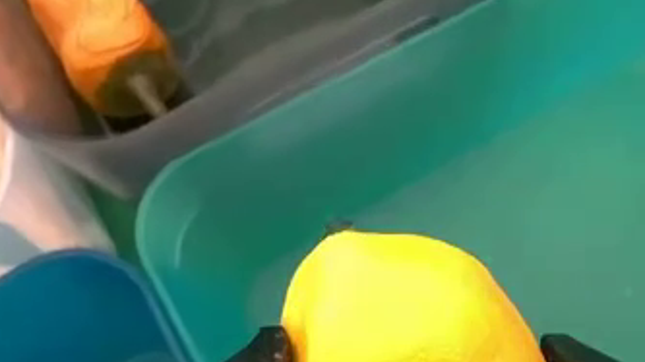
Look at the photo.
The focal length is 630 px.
Prompt: Could you figure out which of the point at <479, 91> and the point at <467, 308> is farther away?
Response: the point at <479, 91>

Prompt: Checking: how far is the point at <353, 161> from the point at <388, 153> (mm)?
Response: 14 millimetres

Prompt: What's the camera depth reading for the point at <359, 171> (mm)?
Response: 186 millimetres

Prompt: Measure the straight-line distance from the point at <467, 308> to the point at <359, 171>. Give it in mm.
Response: 100 millimetres

